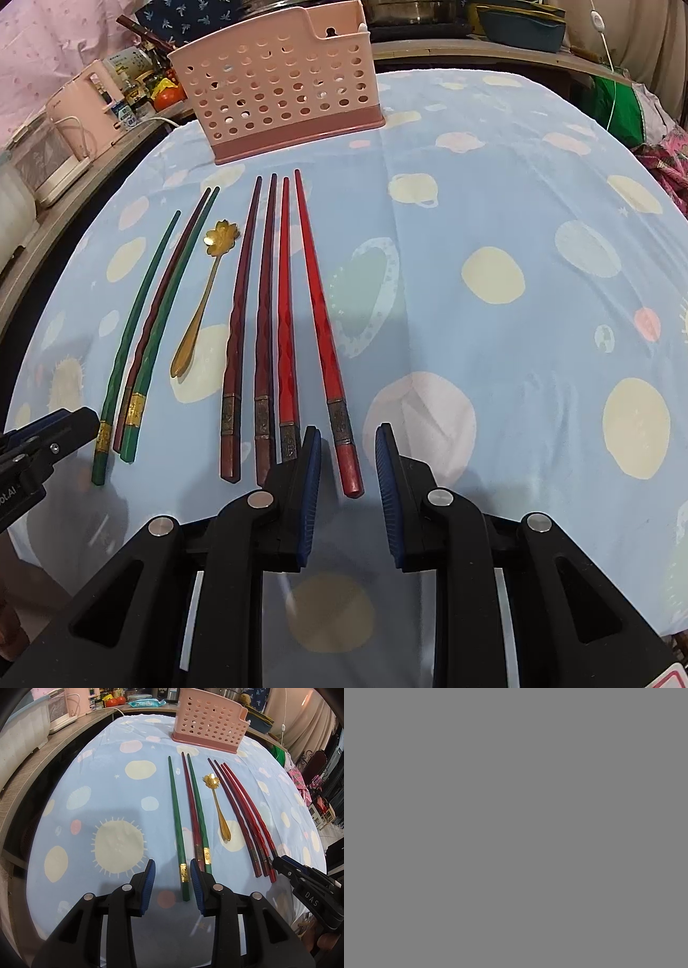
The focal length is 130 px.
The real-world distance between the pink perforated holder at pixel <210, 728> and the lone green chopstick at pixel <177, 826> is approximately 25.5cm.
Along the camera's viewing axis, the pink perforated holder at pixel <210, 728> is 23.7cm out.
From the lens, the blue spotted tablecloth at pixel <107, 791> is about 17.2cm away.
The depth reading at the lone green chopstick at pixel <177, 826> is 15.9cm.
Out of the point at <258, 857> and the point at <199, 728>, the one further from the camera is the point at <199, 728>.
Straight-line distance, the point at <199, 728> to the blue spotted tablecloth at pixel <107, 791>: 24.8cm.
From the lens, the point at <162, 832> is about 15.3cm away.
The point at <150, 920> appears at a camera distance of 10.6cm.
